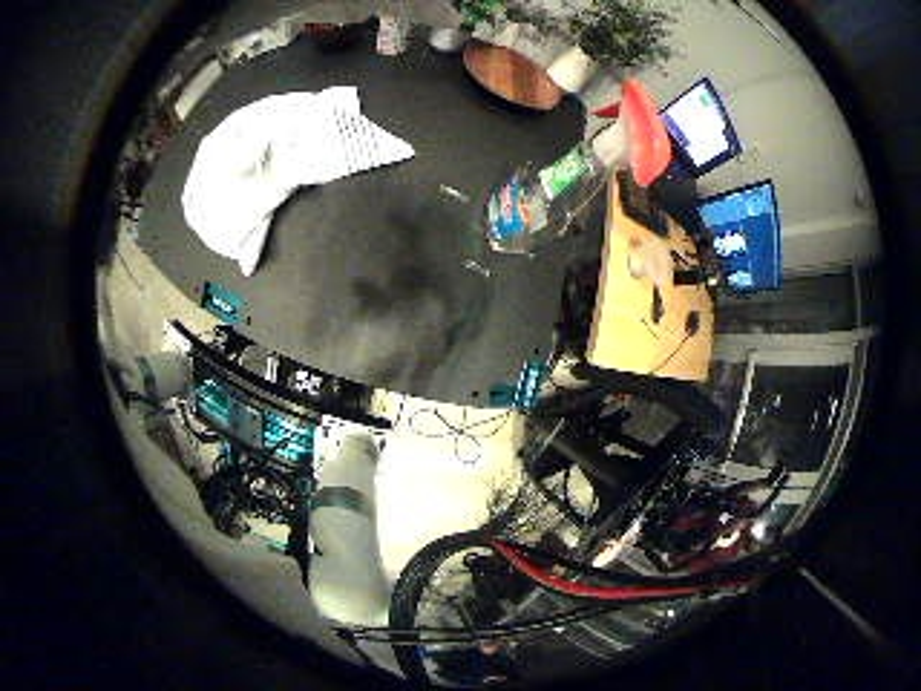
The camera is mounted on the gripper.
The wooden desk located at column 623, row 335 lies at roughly 501 millimetres from the camera.
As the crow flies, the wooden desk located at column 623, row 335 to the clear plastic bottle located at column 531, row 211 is 450 millimetres.
